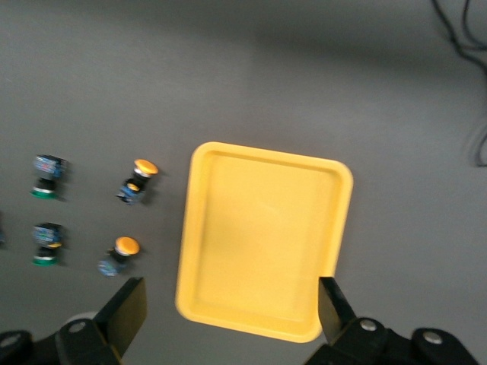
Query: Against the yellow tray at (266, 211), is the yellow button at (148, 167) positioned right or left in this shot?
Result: Left
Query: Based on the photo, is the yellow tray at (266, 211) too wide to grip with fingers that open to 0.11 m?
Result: Yes
